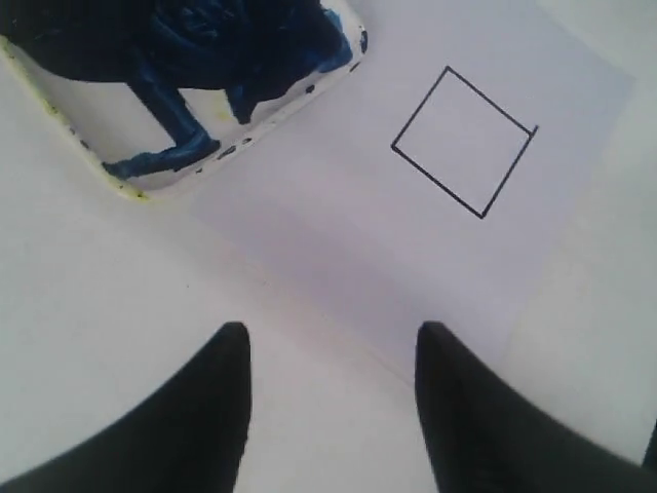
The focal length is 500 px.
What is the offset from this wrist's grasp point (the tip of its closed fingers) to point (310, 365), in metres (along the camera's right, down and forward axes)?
(-0.011, 0.048, 0.166)

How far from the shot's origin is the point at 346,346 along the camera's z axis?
0.292m

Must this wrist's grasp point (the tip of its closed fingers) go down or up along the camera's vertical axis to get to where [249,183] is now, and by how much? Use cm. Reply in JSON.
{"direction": "up", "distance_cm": 5.6}

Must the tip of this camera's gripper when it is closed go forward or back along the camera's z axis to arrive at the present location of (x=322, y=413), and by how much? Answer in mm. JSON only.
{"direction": "forward", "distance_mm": 164}

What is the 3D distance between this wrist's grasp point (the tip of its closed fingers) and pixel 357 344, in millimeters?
179

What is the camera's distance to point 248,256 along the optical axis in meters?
0.292

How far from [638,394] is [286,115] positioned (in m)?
0.286

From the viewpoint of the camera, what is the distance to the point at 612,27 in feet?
1.271

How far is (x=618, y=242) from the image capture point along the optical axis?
1.150 feet

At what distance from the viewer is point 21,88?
0.929ft

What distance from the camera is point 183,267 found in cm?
28.4

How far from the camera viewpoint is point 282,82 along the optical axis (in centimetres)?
31.1

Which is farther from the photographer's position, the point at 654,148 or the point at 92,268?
the point at 654,148

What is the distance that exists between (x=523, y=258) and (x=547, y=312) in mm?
38

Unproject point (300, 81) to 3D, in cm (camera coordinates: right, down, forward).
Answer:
(-1.6, -8.8, 31.3)

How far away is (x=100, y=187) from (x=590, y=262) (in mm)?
313

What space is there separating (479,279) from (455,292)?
0.019 metres

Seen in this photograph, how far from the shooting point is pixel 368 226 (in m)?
0.311

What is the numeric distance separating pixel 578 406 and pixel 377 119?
219mm

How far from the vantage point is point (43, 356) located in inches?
10.39

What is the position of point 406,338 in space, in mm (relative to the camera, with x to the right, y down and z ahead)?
(47, 68, 300)

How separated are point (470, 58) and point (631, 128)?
0.433 feet

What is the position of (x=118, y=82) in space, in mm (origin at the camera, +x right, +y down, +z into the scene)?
(-120, -81, 293)
